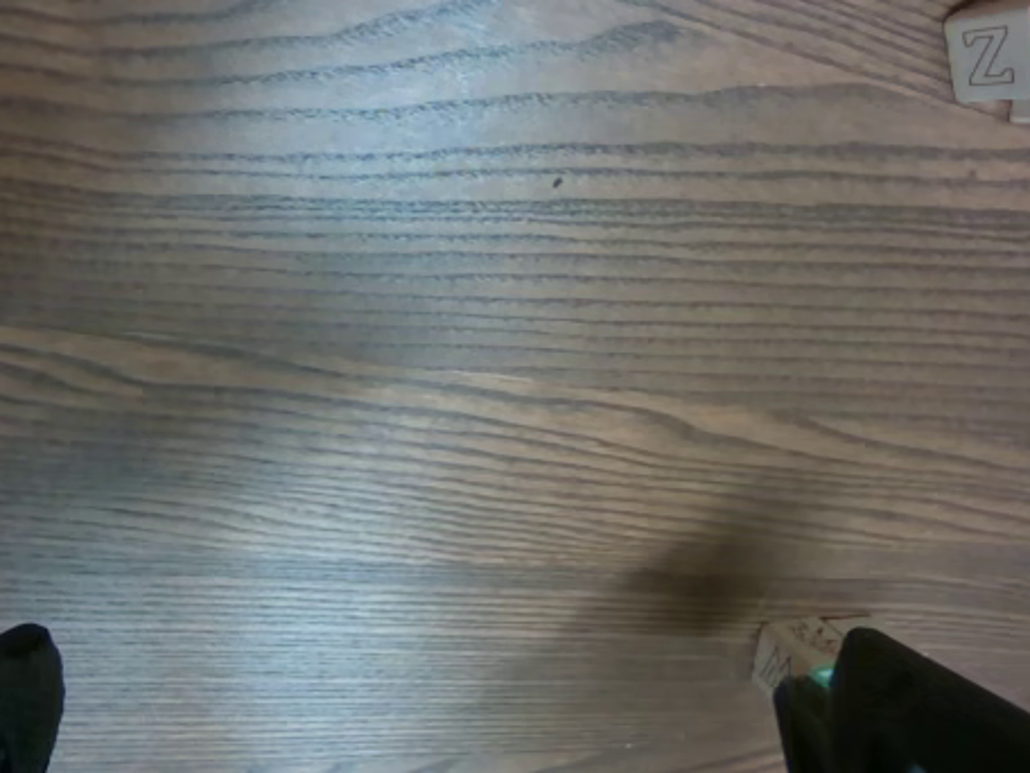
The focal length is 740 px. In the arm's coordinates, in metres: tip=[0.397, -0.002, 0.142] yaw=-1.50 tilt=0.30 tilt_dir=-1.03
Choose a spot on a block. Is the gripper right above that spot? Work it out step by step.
Block: pixel (800, 643)
Where the gripper would land: (307, 369)
Gap right in the image ≈ 0.204 m
Gap up in the image ≈ -0.132 m
Image right, in the arm's axes = (cos(yaw), sin(yaw)) = (cos(-1.50), sin(-1.50)) = (0.071, -0.997)
Image up, in the arm's axes = (-sin(yaw), cos(yaw)) = (0.997, 0.071)
Move = gap right × image right + gap up × image up = 0.204 × (0.071, -0.997) + (-0.132) × (0.997, 0.071) = (-0.117, -0.213) m
Goal = tip + move = (0.397, -0.002) + (-0.117, -0.213) = (0.280, -0.215) m
Distance to move = √((-0.117)² + (-0.213)²) = 0.243 m
Lined up (within 0.02 m)? 0.243 ≥ 0.02, so no
